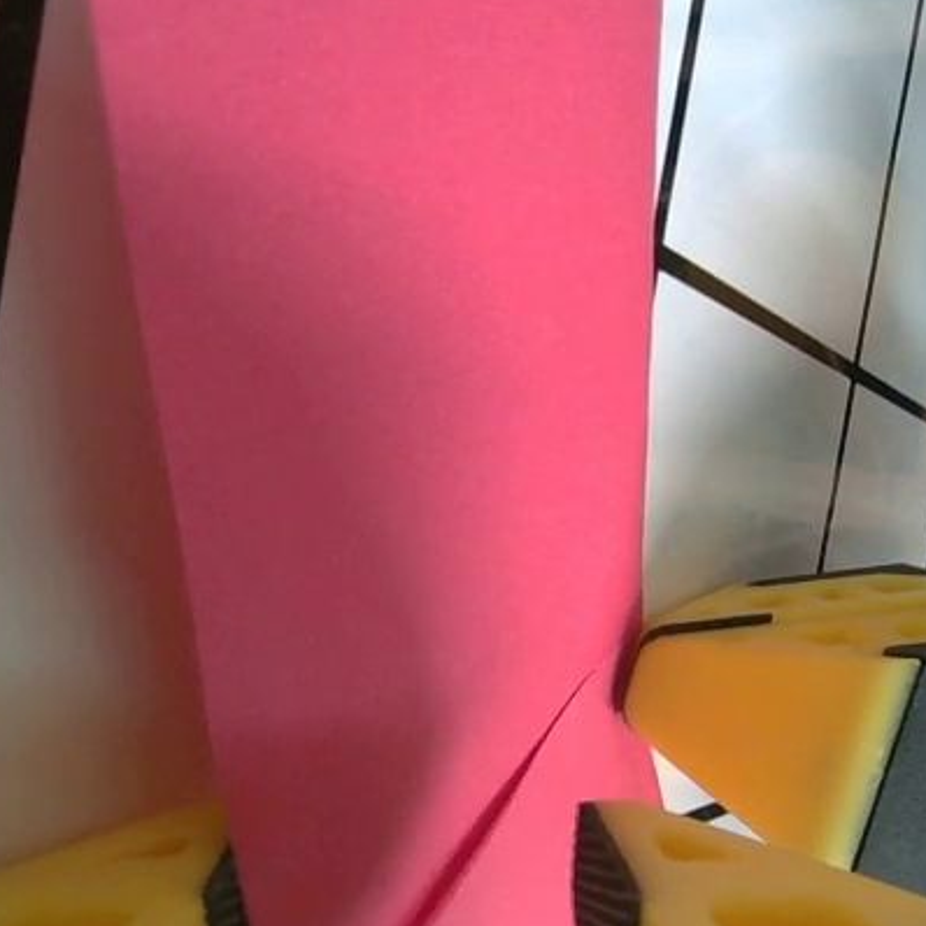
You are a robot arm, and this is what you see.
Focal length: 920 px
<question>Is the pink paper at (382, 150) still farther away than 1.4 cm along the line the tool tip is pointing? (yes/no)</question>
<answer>Yes.</answer>
